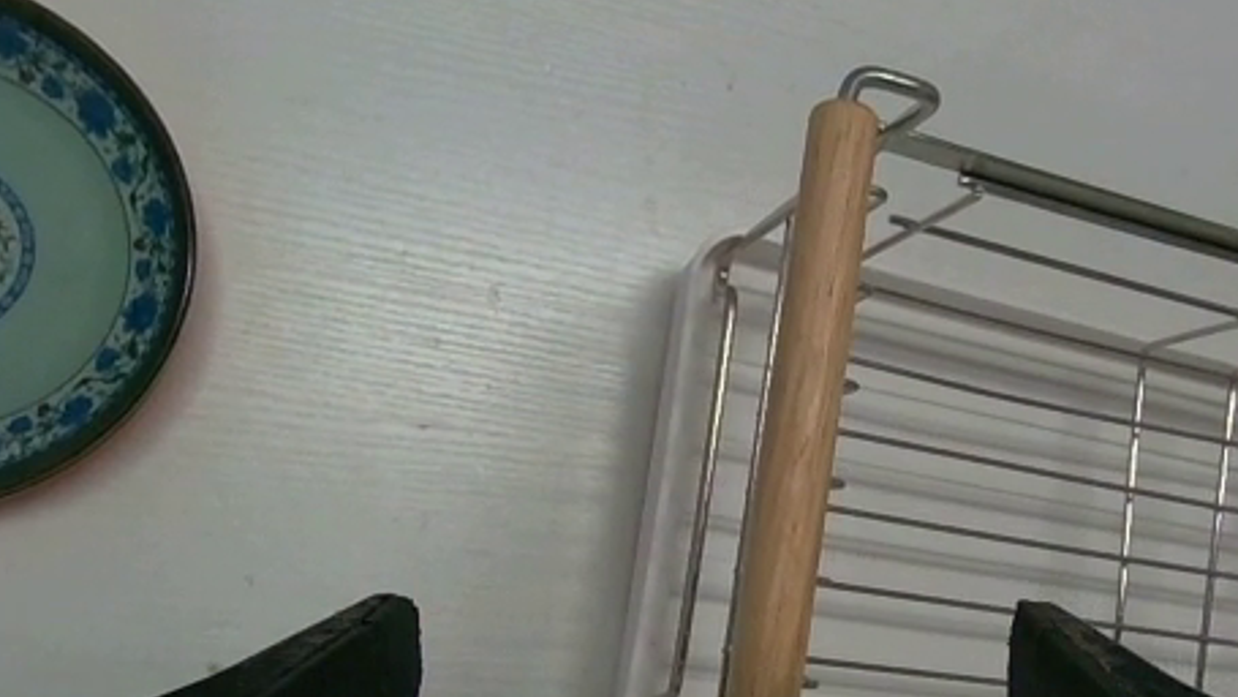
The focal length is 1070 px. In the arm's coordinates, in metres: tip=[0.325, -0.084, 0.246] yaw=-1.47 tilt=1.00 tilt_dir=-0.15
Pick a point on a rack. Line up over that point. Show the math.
Rack: pixel (975, 382)
Spot straight below the gripper: (491, 593)
Offset right in the image ≈ 0.184 m
Offset up in the image ≈ 0.083 m
Image right, in the arm's axes = (cos(yaw), sin(yaw)) = (cos(-1.47), sin(-1.47)) = (0.101, -0.995)
Image up, in the arm's axes = (-sin(yaw), cos(yaw)) = (0.995, 0.101)
Move = offset right · image right + offset up · image up = 0.184 · (0.101, -0.995) + 0.083 · (0.995, 0.101) = (0.101, -0.175) m
Goal = tip + move = (0.325, -0.084) + (0.101, -0.175) = (0.426, -0.259) m
Distance to move = √(0.101² + (-0.175)²) = 0.202 m
Lined up to begin with (within 0.02 m)? 0.202 ≥ 0.02, so no
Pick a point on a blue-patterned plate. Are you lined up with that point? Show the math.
Blue-patterned plate: pixel (44, 208)
Spot straight below the gripper: (491, 593)
Offset right in the image ≈ -0.134 m
Offset up in the image ≈ 0.113 m
Image right, in the arm's axes = (cos(yaw), sin(yaw)) = (cos(-1.47), sin(-1.47)) = (0.101, -0.995)
Image up, in the arm's axes = (-sin(yaw), cos(yaw)) = (0.995, 0.101)
Move = offset right · image right + offset up · image up = -0.134 · (0.101, -0.995) + 0.113 · (0.995, 0.101) = (0.099, 0.145) m
Goal = tip + move = (0.325, -0.084) + (0.099, 0.145) = (0.424, 0.061) m
Distance to move = √(0.099² + 0.145²) = 0.176 m
Lined up (within 0.02 m)? 0.176 ≥ 0.02, so no
